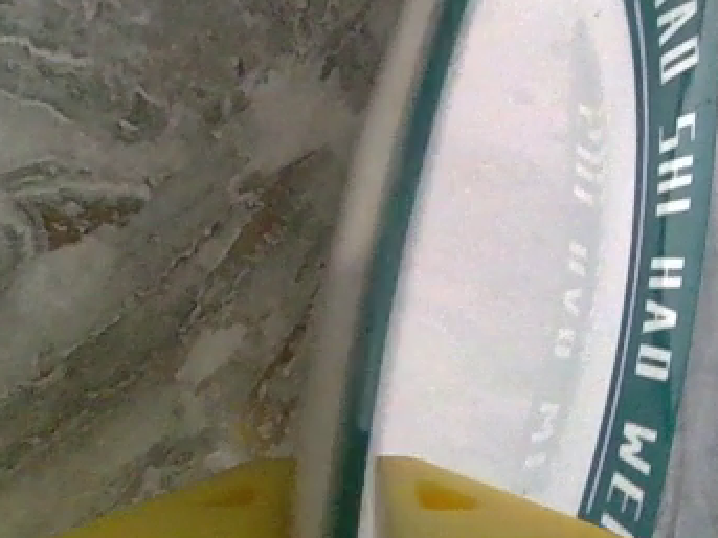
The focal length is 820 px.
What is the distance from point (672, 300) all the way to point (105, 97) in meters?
0.184

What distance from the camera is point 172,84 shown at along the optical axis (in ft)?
0.301

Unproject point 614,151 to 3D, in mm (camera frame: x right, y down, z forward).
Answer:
(60, -28, 194)

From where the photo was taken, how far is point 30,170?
7.9 centimetres

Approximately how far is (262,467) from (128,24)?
49mm

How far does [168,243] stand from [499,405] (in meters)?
0.098

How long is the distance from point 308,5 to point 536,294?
93 mm

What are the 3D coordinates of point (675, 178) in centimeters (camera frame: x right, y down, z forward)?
(8.2, -2.4, 21.4)

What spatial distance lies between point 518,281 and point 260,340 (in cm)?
7.2

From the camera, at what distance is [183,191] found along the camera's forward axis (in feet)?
0.316

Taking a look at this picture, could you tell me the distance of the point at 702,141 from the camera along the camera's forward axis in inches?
8.42

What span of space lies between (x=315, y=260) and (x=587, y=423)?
0.120 m

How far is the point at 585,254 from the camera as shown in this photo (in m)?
0.197

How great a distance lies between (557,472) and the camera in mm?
204

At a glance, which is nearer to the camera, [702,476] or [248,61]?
[248,61]

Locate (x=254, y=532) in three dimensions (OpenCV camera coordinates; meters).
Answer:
(-0.009, 0.023, 0.074)

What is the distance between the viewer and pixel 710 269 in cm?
35.0

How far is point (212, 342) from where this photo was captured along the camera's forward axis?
10.6 cm

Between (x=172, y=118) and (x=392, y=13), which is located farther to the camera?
(x=392, y=13)

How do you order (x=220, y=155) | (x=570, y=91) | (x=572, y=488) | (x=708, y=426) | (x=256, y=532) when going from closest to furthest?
(x=256, y=532) → (x=220, y=155) → (x=570, y=91) → (x=572, y=488) → (x=708, y=426)

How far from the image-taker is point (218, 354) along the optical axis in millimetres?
107

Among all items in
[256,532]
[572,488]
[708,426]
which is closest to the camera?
[256,532]

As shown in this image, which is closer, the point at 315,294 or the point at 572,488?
the point at 315,294
